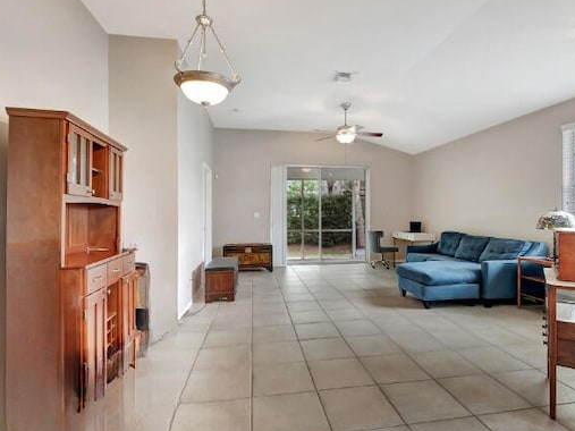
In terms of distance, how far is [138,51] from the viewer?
354 centimetres

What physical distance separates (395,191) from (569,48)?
5.31m

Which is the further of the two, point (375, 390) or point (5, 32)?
point (375, 390)

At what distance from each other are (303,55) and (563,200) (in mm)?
4056

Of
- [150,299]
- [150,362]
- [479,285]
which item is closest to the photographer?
[150,362]

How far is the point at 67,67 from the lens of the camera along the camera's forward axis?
2.72 meters

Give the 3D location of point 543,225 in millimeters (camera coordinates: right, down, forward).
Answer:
(2913, 108, 3542)

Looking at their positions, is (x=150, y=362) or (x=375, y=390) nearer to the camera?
(x=375, y=390)

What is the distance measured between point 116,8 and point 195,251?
341 cm

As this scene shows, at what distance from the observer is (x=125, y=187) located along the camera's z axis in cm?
361

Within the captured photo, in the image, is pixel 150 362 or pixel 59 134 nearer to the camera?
pixel 59 134

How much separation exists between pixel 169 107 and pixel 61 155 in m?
1.89

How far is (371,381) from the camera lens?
256 centimetres

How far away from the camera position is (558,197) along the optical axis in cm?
439

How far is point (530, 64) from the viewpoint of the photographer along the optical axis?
364 centimetres

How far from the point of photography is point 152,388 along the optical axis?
2.60 meters

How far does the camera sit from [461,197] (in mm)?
6658

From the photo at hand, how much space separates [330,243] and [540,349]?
217 inches

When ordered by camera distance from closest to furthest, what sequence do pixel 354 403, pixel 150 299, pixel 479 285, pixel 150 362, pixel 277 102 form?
pixel 354 403
pixel 150 362
pixel 150 299
pixel 479 285
pixel 277 102

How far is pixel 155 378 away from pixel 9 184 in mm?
1777

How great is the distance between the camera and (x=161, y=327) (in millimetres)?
3626

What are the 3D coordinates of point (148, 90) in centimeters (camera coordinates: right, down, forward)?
(-146, -133, 356)

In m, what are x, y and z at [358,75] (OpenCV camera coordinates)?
(1.00, -1.95, 4.49)
